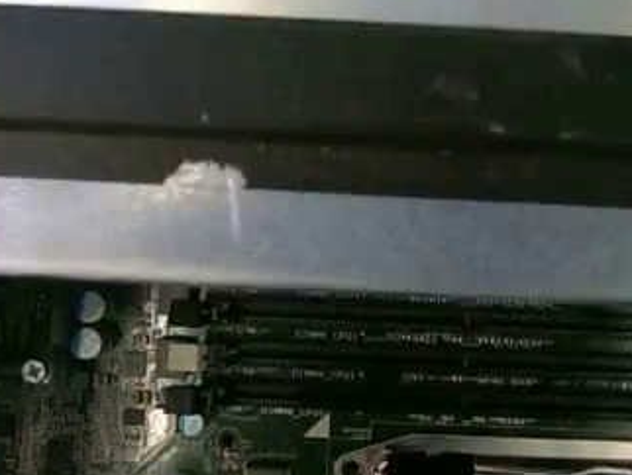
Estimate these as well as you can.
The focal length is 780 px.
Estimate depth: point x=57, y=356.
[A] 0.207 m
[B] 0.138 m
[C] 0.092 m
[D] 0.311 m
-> A
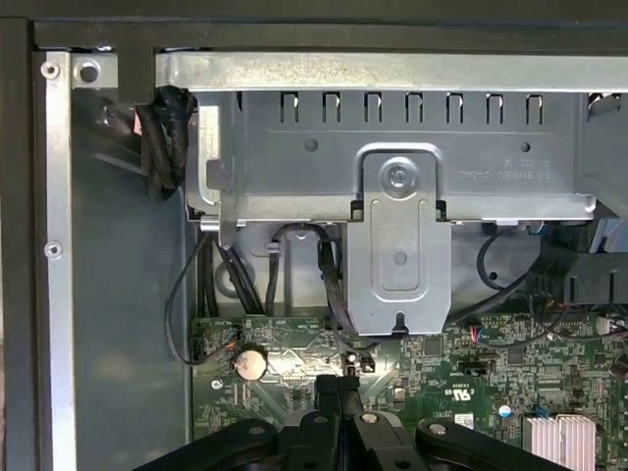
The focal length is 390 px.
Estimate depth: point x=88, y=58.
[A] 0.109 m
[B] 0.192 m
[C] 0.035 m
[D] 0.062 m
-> A
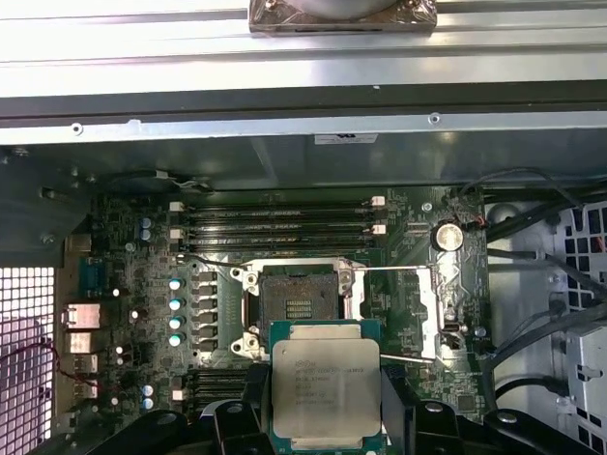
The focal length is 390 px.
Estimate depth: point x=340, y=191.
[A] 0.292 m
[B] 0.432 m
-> A
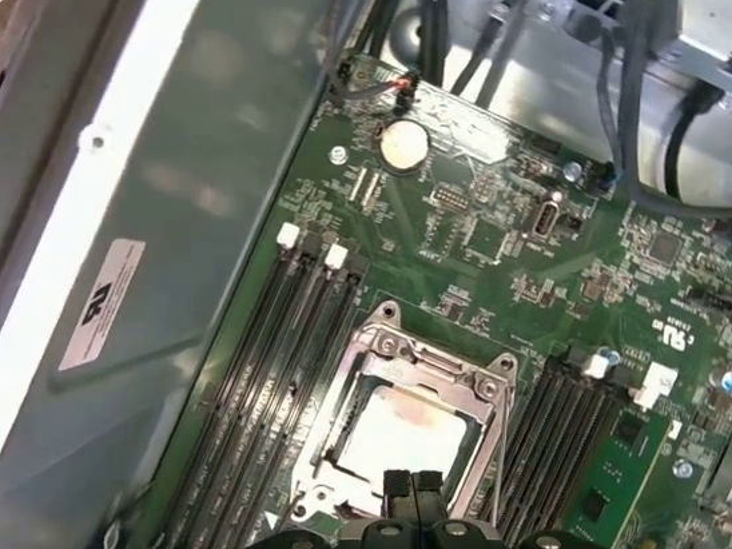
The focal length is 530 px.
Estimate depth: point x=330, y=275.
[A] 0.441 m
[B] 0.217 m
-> B
